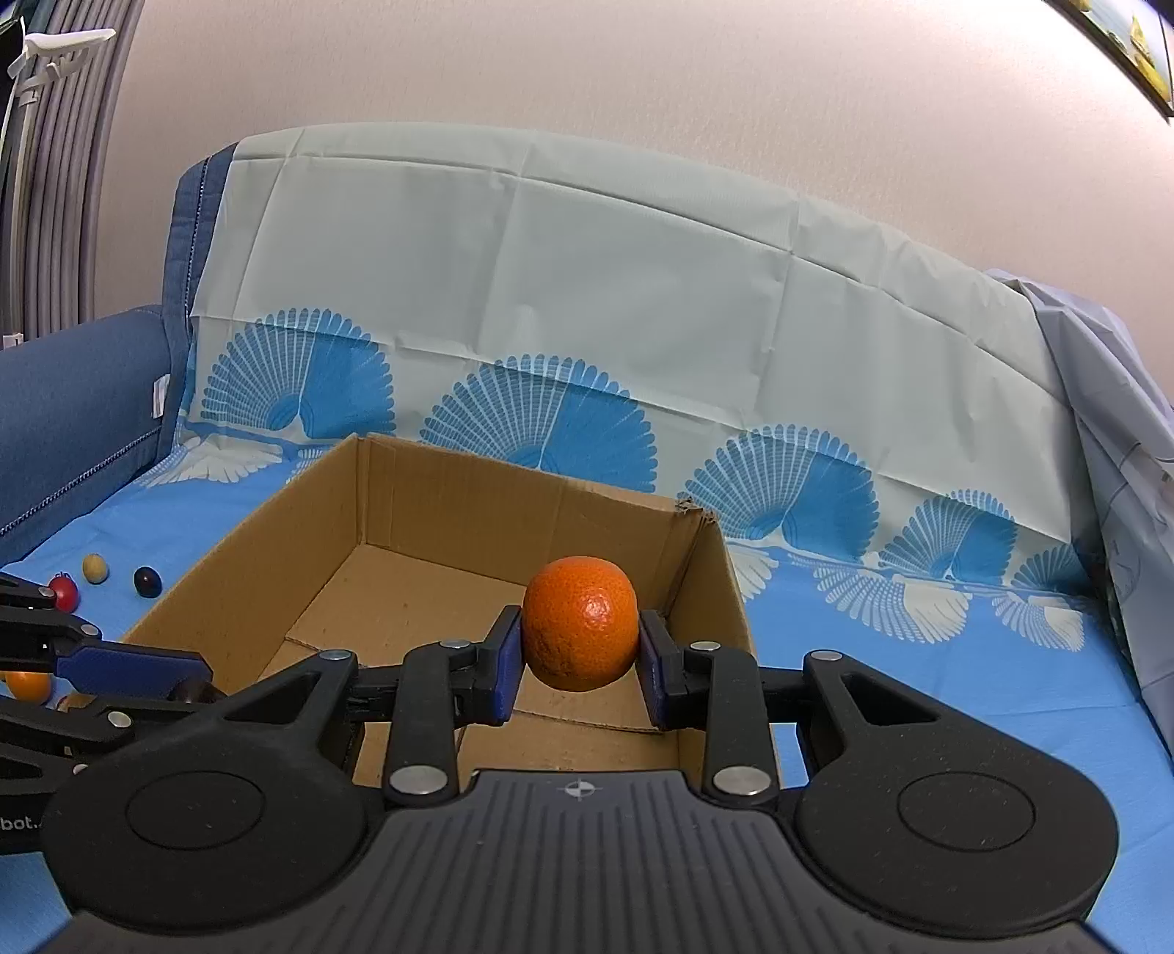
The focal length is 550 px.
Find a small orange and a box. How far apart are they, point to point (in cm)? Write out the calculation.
Small orange: pixel (580, 627), depth ≈ 12.5 cm
Box: pixel (393, 548), depth ≈ 44.5 cm
Difference across the image ≈ 15.9 cm
Depth difference = 44.5 - 12.5 = 32.0 cm
Straight-line distance = √(difference across the image² + depth difference²) = √(15.9² + 32.0²) = 35.7 cm
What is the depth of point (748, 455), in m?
0.614
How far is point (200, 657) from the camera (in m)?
0.154
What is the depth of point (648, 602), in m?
0.437
